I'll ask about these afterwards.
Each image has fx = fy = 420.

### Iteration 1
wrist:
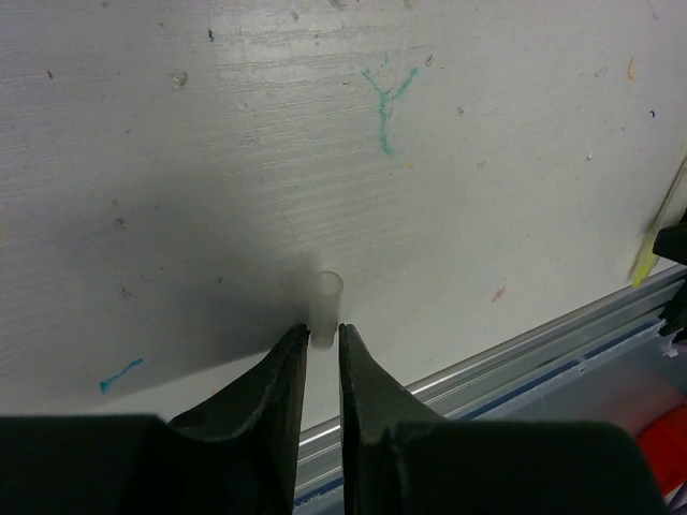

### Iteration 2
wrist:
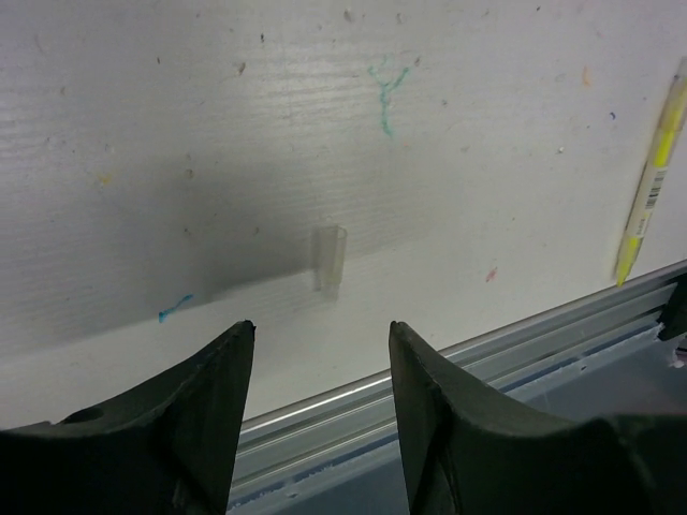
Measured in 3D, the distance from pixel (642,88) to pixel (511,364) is 18.1 centimeters.
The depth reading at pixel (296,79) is 13.1 centimeters.
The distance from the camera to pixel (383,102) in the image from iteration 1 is 10.8 centimeters.
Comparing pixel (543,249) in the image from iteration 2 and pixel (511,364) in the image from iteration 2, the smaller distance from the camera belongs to pixel (543,249) in the image from iteration 2.
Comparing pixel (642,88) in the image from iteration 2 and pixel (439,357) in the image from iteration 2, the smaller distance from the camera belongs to pixel (439,357) in the image from iteration 2.
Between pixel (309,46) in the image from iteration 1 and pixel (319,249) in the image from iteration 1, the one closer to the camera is pixel (309,46) in the image from iteration 1.
